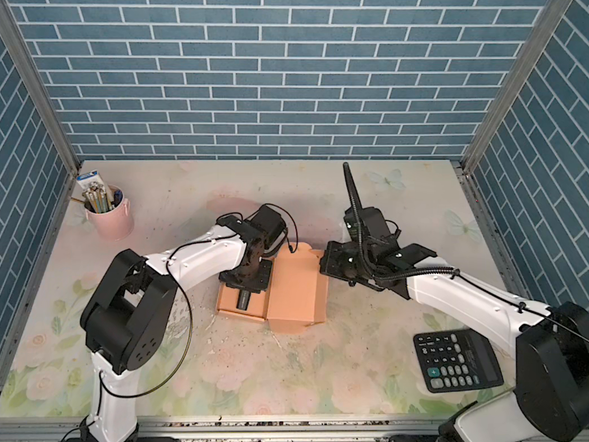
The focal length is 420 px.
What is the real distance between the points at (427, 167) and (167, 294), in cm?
99.5
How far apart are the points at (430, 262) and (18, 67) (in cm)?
99.5
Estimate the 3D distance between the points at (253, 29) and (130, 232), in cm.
58.6
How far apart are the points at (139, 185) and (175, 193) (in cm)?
10.8
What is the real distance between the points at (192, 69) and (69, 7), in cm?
29.5
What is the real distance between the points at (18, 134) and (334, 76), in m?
0.79
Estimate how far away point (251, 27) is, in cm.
94.2
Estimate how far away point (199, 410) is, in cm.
81.1
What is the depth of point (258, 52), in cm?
99.6
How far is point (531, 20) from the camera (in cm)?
94.2
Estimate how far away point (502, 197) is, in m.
1.12
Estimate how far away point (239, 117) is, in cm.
114.4
